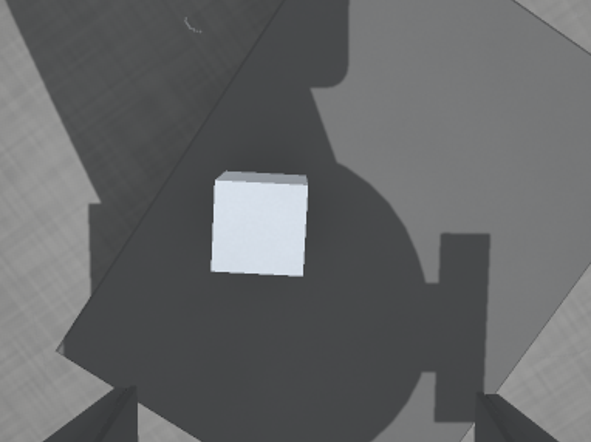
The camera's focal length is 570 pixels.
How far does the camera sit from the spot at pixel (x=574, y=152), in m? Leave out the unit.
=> 0.142
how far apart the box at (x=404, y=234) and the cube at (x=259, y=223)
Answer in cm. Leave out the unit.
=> 4.2
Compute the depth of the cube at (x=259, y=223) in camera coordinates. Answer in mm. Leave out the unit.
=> 124
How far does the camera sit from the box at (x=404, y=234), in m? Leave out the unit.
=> 0.146
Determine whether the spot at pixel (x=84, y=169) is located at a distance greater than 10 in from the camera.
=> no
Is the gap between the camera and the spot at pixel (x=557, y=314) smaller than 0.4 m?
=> yes
